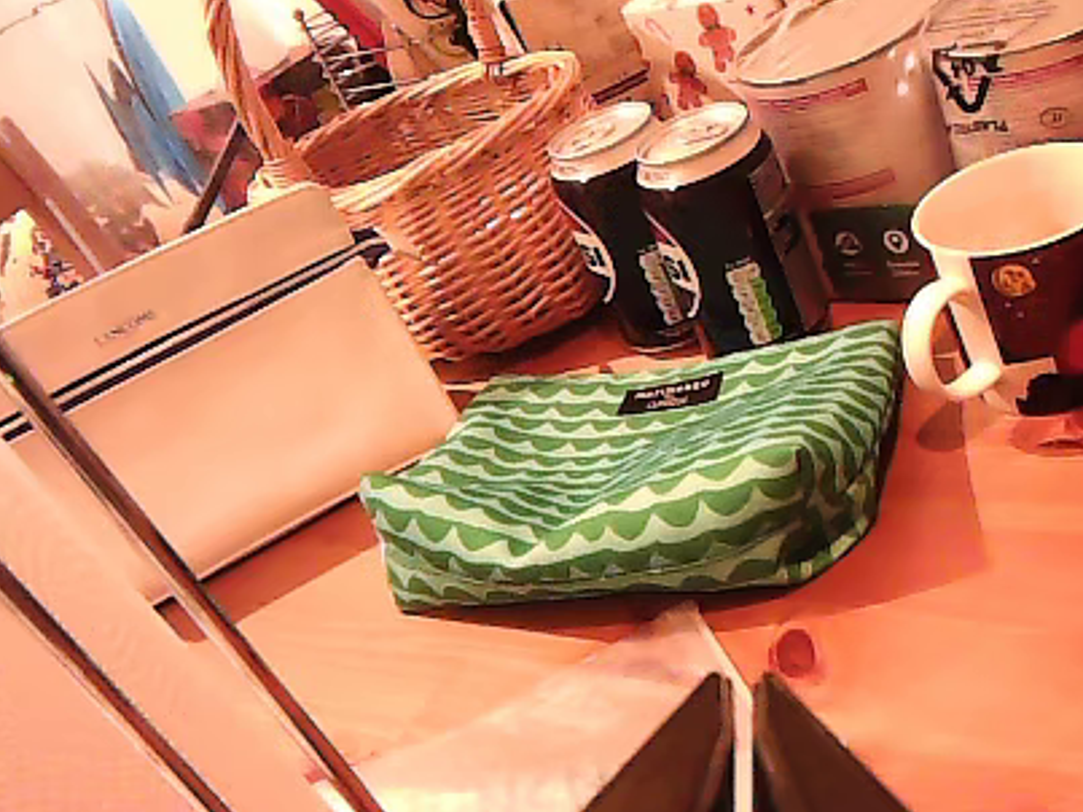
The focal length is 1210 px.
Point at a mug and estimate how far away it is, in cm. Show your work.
Position in the image: (1041, 313)
Edge pixels: (1022, 149), (1022, 412)
Apparent size = 412 − 149 = 263 px
True size ≈ 10.6 cm
Depth = focal length × true size / apparent size = 1210 × 10.6 / 263 = 48.8 cm
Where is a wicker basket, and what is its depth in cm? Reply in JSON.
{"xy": [439, 165], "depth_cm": 61.3}
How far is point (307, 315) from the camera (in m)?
0.583
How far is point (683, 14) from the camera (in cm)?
69.2
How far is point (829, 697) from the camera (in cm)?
40.3
